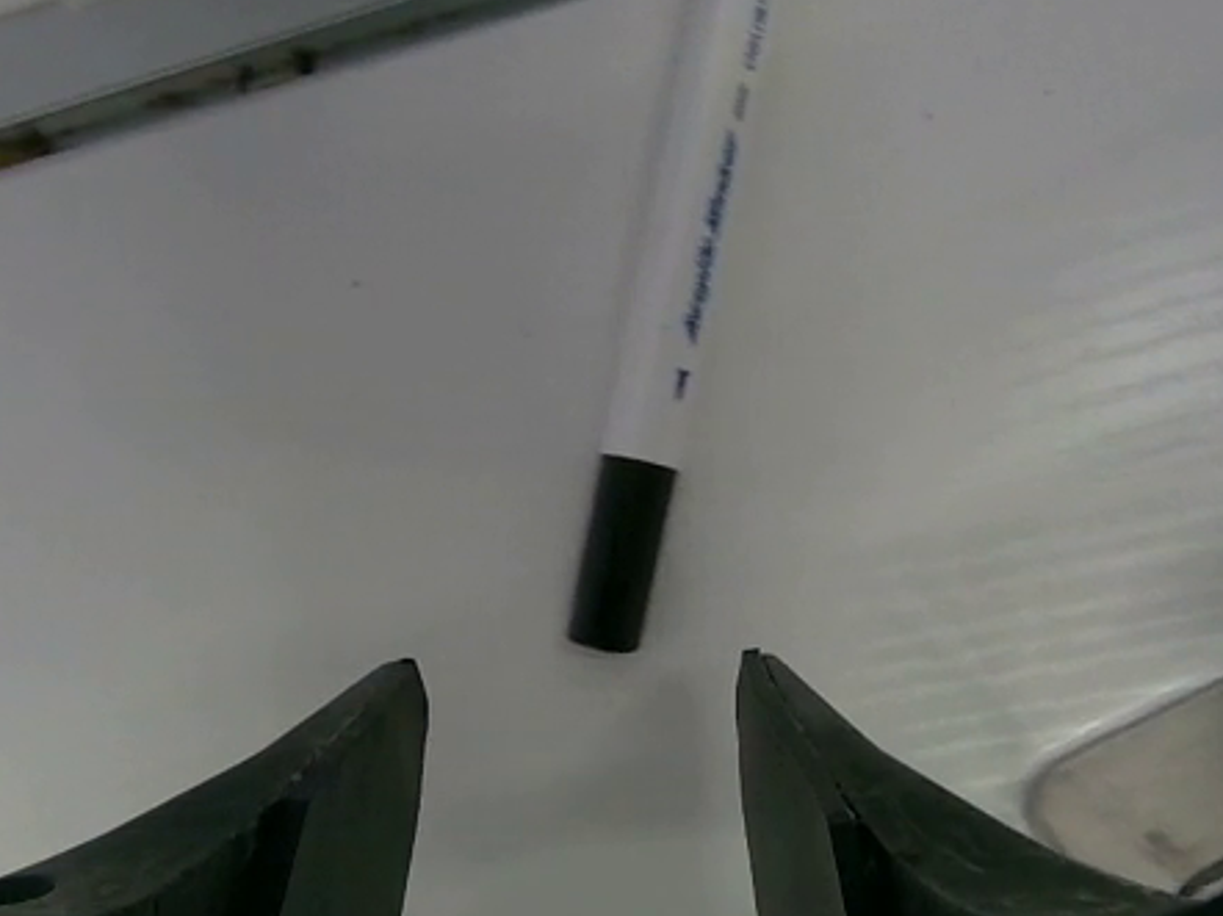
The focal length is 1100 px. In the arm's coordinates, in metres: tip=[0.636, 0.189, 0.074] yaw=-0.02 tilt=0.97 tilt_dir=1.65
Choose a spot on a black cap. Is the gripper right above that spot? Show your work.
Black cap: pixel (621, 554)
Going straight down, the gripper lands at: (616, 672)
Gap right in the image ≈ 0.002 m
Gap up in the image ≈ 0.019 m
Image right, in the arm's axes = (cos(yaw), sin(yaw)) = (cos(-0.02), sin(-0.02)) = (1.000, -0.020)
Image up, in the arm's axes = (-sin(yaw), cos(yaw)) = (0.020, 1.000)
Move = gap right × image right + gap up × image up = 0.002 × (1.000, -0.020) + 0.019 × (0.020, 1.000) = (0.002, 0.019) m
New position = tip + move = (0.636, 0.189) + (0.002, 0.019) = (0.638, 0.208) m
Distance to move = √(0.002² + 0.019²) = 0.019 m
Lined up (within 0.02 m)? 0.019 < 0.02, so yes
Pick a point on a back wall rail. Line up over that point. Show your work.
Back wall rail: pixel (142, 62)
Going straight down, the gripper lands at: (616, 672)
Gap right in the image ≈ -0.087 m
Gap up in the image ≈ 0.114 m
Image right, in the arm's axes = (cos(yaw), sin(yaw)) = (cos(-0.02), sin(-0.02)) = (1.000, -0.020)
Image up, in the arm's axes = (-sin(yaw), cos(yaw)) = (0.020, 1.000)
Move = gap right × image right + gap up × image up = -0.087 × (1.000, -0.020) + 0.114 × (0.020, 1.000) = (-0.085, 0.116) m
New position = tip + move = (0.636, 0.189) + (-0.085, 0.116) = (0.551, 0.305) m
Distance to move = √((-0.085)² + 0.116²) = 0.144 m
Lined up already (within 0.02 m)? 0.144 ≥ 0.02, so no
